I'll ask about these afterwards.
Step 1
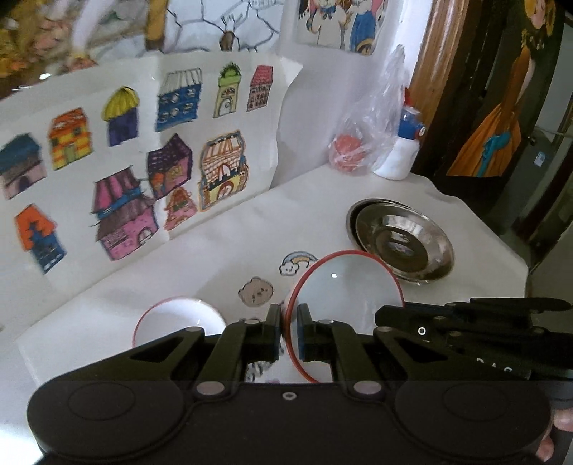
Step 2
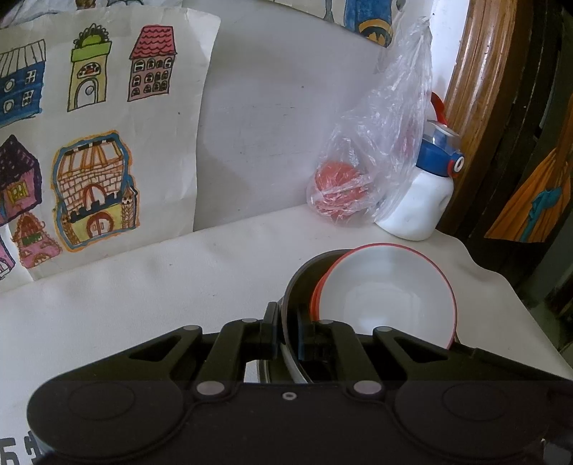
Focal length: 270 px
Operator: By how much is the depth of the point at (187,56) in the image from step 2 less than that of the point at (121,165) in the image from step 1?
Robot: 5.5 cm
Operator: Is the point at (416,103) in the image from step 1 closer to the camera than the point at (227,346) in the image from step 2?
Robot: no
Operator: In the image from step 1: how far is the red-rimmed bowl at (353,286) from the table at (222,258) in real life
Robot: 20.1 cm
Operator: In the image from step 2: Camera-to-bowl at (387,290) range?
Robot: 17.0 cm
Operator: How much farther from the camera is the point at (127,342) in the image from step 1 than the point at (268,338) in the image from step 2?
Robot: 12.4 cm
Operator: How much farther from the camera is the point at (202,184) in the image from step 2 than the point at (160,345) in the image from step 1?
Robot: 17.4 cm
